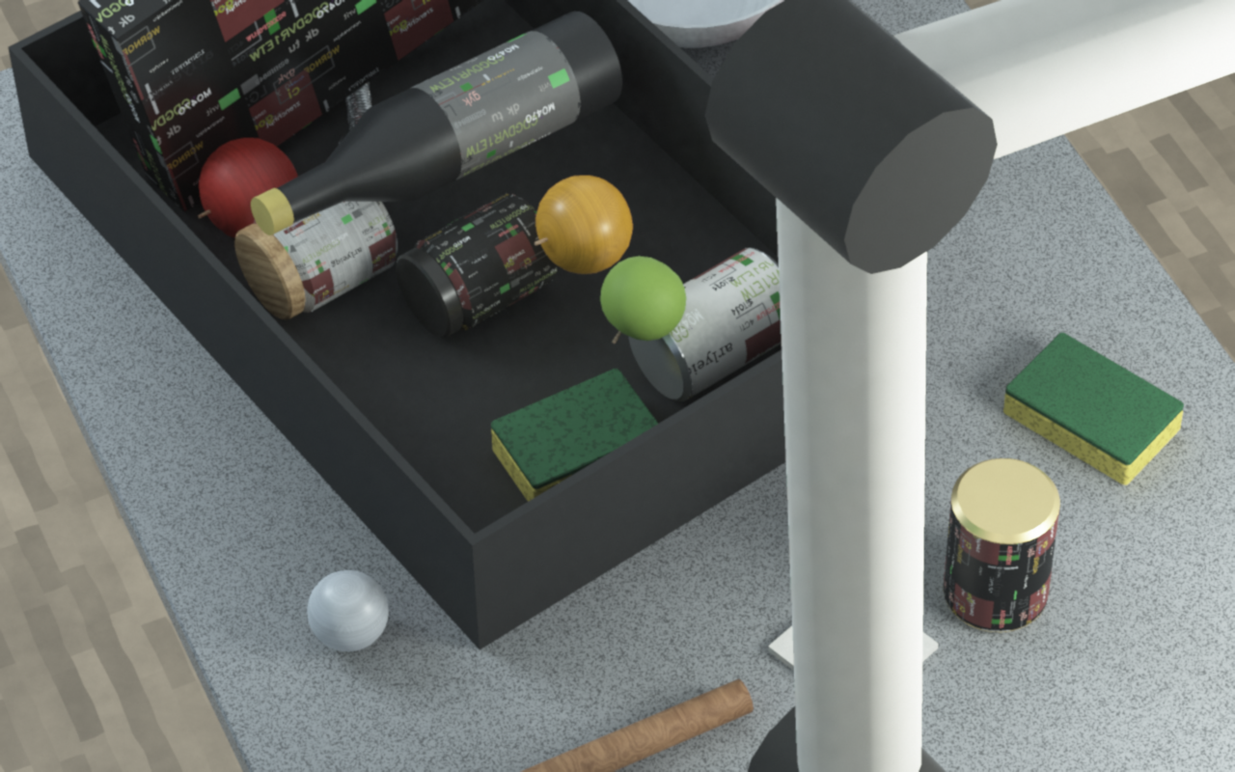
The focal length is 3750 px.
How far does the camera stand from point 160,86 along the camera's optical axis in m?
2.773

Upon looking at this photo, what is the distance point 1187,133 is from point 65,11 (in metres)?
1.308

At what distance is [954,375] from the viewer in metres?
2.769

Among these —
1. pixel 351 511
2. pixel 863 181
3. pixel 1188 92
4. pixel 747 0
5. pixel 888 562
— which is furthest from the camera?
pixel 1188 92

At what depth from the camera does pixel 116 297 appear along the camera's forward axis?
2828mm

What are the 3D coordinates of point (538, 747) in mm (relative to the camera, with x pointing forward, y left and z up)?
(2561, 54, -247)

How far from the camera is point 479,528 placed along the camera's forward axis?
2679mm

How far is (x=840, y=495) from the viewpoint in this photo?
207.2cm

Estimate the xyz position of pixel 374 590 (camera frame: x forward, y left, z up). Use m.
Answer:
(2.589, 0.168, -0.141)

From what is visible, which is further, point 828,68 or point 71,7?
point 71,7

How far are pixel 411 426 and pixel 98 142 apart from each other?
314 millimetres

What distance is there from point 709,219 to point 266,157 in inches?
13.43

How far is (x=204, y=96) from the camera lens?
9.220 ft

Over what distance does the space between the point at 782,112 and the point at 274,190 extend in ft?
3.024

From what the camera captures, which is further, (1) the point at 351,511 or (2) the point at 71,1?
(2) the point at 71,1

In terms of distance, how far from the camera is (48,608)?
382.4 cm

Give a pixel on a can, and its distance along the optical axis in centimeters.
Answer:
(1001, 544), 253.6 centimeters

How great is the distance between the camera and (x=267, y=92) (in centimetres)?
285.4
